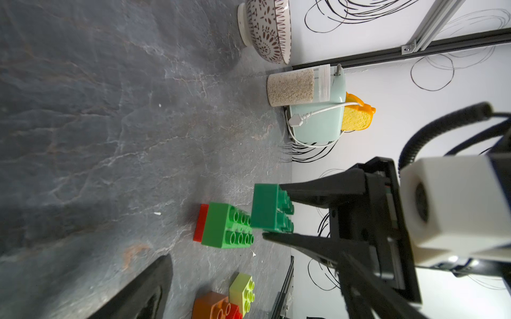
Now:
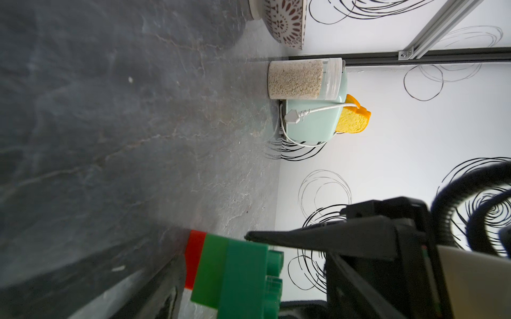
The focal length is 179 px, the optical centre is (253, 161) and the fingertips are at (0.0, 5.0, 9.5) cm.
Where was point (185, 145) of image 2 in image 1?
[194, 143]
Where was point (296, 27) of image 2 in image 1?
[276, 49]
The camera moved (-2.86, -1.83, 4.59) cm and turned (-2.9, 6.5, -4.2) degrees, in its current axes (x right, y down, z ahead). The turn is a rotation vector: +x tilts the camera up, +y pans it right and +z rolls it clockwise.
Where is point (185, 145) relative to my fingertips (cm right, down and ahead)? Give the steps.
In image 1: (194, 143)
Lens distortion: small, but non-square pixels can throw off triangulation
Estimated depth ≈ 10.8 cm
Right of the camera = (x - centre x) × depth / focal length = (185 - 253) × 10.8 / 179 = -4.1 cm
Down from the camera = (y - centre y) × depth / focal length = (145 - 161) × 10.8 / 179 = -1.0 cm
Offset = (right, down, depth) - fingertips = (-4.1, -1.0, 10.8) - (0.0, 5.0, 9.5) = (-4.1, -6.0, 1.3) cm
Between the fingers? no
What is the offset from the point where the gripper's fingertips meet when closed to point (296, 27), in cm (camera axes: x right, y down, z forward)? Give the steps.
In image 1: (276, 49)
Lens distortion: small
Corrected for the turn = (276, 49) rotated by (2.9, -6.5, 4.2) degrees = (265, 39)
Shift in x = 265 - 296 = -31 px
Pixels from centre = 265 - 253 = 12 px
Depth = (focal length × move right - pixels from centre × move ahead) / shift = (179 × (-2.86) - 12 × 4.59) / (-31) = (-511.94 - 55.08) / (-31) = -567.02 / (-31) = 18.3 cm
Right of the camera ≈ 4.4 cm
Down from the camera ≈ -12.9 cm
Offset = (right, down, depth) - fingertips = (4.4, -12.9, 18.3) - (0.0, 5.0, 9.5) = (4.4, -17.9, 8.8) cm
Between the fingers? no
